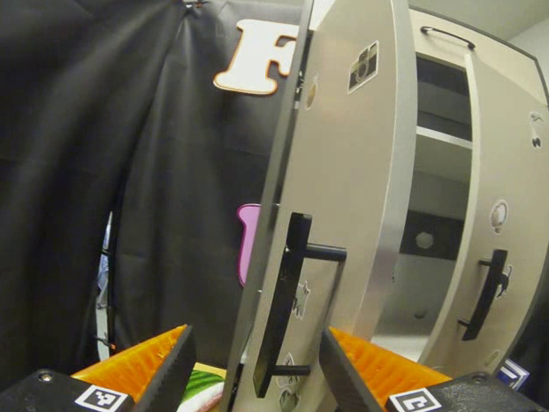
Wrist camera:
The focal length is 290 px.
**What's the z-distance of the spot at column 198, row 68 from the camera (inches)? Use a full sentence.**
Along the camera's viewing axis, the spot at column 198, row 68 is 28.3 in out.

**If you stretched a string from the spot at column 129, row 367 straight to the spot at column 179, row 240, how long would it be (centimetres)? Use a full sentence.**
The spot at column 129, row 367 and the spot at column 179, row 240 sit about 65.8 cm from each other.

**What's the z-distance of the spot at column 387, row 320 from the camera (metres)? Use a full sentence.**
Seen from the camera, the spot at column 387, row 320 lies at a depth of 0.588 m.

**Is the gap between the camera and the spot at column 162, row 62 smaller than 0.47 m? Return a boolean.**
false

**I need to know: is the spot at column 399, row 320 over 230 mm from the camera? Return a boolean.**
true

